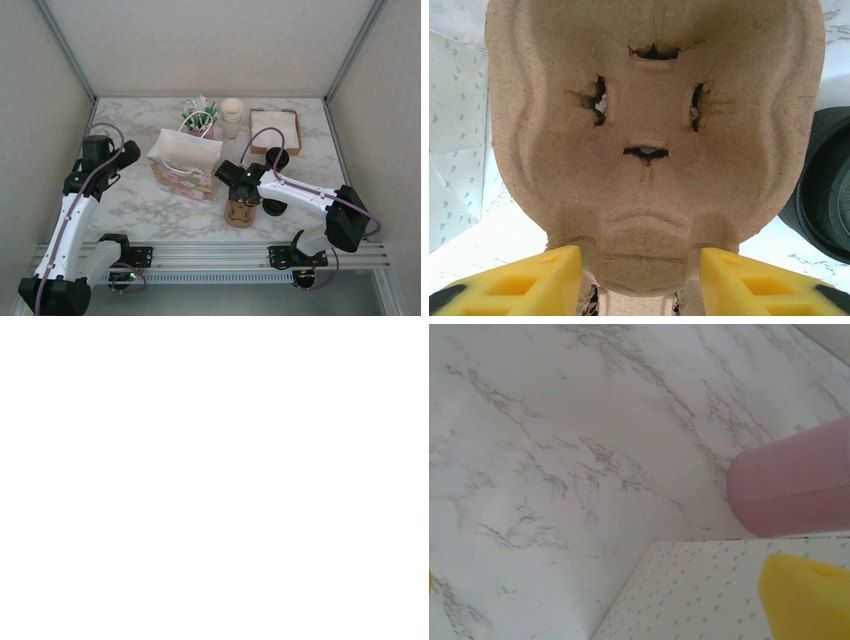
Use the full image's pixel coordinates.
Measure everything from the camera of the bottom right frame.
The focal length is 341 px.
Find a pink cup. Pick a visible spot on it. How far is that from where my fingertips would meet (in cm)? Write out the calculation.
Where the fingertips would meet: pixel (594, 570), depth ≈ 9.5 cm
Pink cup: pixel (811, 477), depth ≈ 29.7 cm
Forward = object depth - fingertip depth = 29.7 - 9.5 = 20.2 cm
Right of the fingertips ≈ 19.3 cm
Down from the fingertips ≈ -1.7 cm
Straight-line distance = √(forward² + right² + down²) = √(20.2² + 19.3² + (-1.7)²) = 28.0 cm
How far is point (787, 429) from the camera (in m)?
0.451
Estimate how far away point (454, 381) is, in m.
0.306
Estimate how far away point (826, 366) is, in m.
0.519
